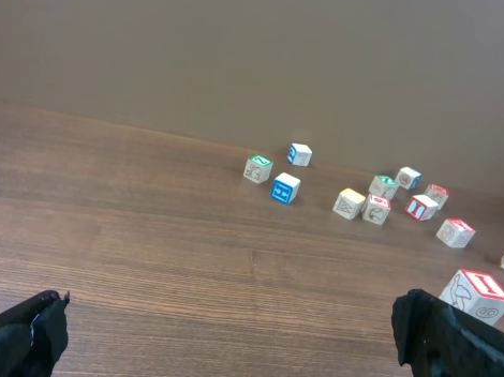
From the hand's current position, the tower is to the right.
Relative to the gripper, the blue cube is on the right.
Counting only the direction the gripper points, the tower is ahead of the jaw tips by 0.138 m.
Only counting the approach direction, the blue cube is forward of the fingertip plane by 0.367 m.
